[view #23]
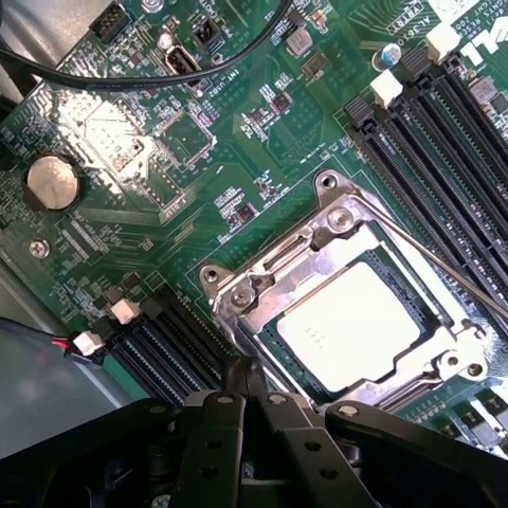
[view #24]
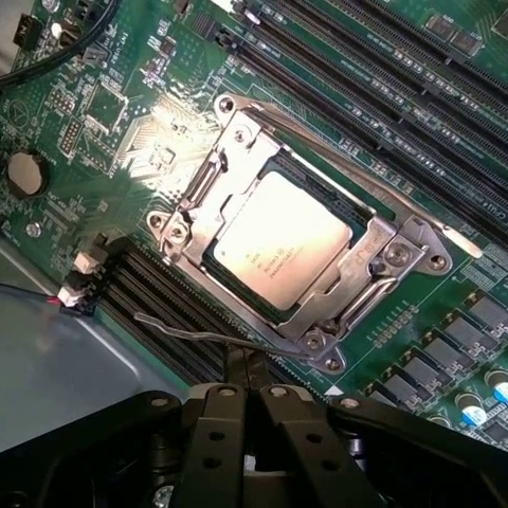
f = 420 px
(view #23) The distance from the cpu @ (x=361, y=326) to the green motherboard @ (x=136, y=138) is 109 millimetres.
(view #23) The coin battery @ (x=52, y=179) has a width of 21 millimetres.
